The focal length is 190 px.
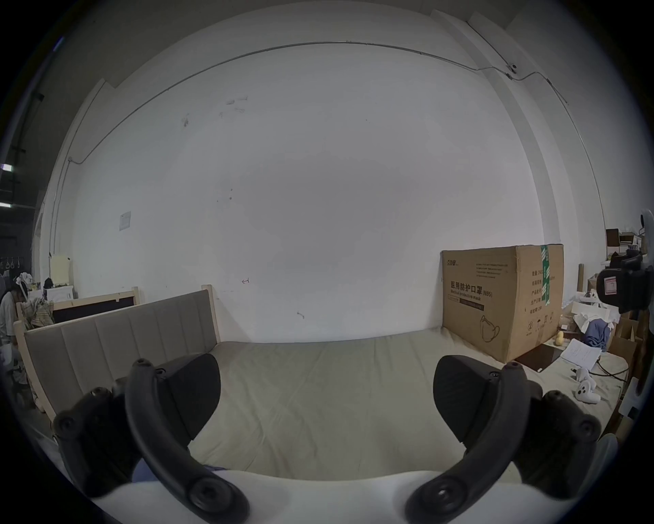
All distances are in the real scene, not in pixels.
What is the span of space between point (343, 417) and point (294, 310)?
2.432 feet

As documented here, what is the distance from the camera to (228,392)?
1.895 ft

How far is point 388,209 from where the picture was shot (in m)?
1.129

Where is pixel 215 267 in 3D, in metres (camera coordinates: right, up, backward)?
(-0.742, -0.030, -1.144)

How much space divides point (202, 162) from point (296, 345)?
4.762ft

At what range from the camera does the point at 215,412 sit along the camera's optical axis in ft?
1.464

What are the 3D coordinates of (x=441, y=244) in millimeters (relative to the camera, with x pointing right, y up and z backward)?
(747, 118, -1128)

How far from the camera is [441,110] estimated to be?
1.093 meters

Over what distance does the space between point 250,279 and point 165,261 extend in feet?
2.502

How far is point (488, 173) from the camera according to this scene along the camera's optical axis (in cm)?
110.0

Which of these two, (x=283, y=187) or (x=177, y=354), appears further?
(x=283, y=187)

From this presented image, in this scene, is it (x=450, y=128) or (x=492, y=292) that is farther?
(x=450, y=128)

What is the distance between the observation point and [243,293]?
114.5cm

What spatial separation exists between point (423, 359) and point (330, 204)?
97.9cm

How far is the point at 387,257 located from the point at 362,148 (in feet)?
2.407

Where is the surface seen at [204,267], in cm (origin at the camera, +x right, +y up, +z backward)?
(-83.5, -3.6, -114.4)

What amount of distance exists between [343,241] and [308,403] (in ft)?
2.819

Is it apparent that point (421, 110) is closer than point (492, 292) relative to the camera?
No

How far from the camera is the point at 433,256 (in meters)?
1.131

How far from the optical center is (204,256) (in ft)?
3.750

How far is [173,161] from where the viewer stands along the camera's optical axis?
1130 millimetres
